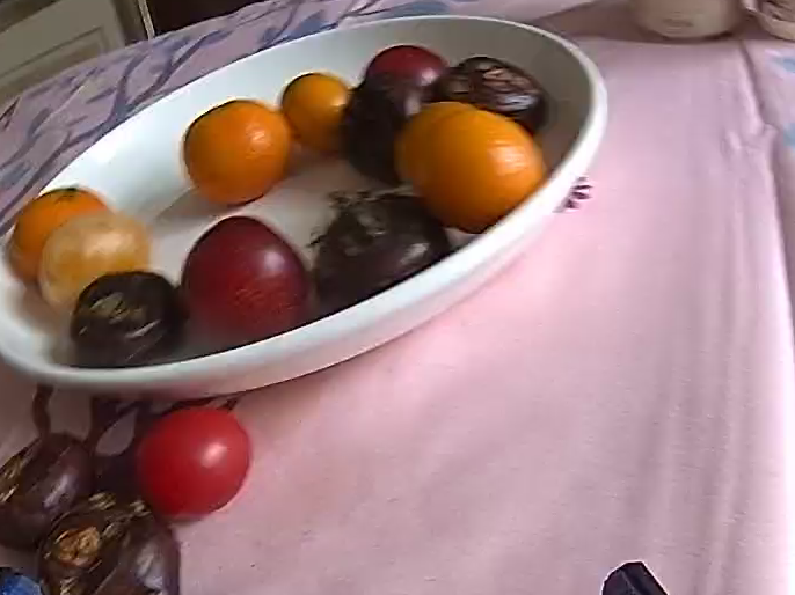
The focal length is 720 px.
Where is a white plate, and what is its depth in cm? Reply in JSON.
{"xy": [136, 168], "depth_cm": 34.3}
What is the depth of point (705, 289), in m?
0.186
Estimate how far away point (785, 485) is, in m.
0.136
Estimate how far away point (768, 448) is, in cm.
14.5
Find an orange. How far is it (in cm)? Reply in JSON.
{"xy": [239, 147], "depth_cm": 27.5}
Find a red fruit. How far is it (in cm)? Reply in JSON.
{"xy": [194, 455], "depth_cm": 18.2}
